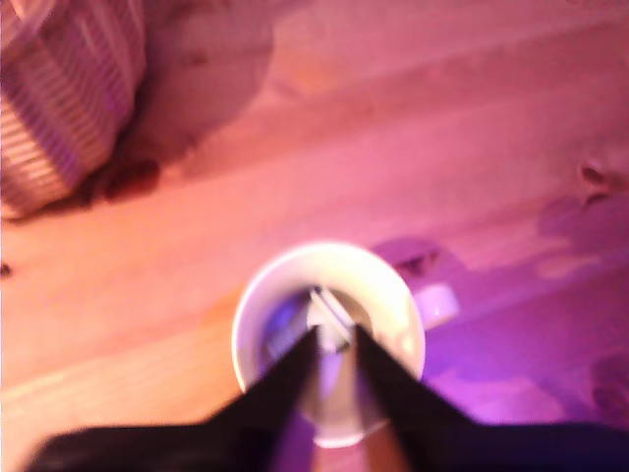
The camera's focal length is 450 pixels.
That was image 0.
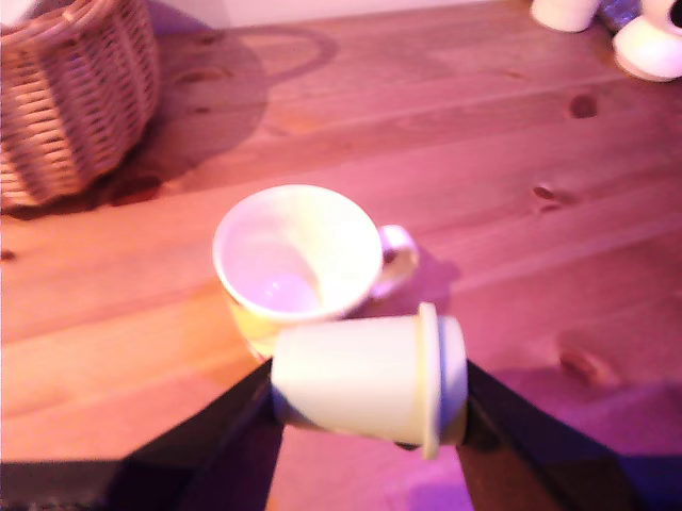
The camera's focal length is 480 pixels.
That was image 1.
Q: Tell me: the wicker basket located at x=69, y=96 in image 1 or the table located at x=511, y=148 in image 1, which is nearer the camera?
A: wicker basket
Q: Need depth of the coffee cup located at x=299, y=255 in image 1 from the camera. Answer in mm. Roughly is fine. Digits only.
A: 296
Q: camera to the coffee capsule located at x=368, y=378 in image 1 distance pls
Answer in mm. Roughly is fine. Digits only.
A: 107
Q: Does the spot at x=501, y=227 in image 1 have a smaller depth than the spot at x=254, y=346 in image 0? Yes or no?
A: no
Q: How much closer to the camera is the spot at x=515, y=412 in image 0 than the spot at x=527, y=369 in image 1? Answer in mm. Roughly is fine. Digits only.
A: 40
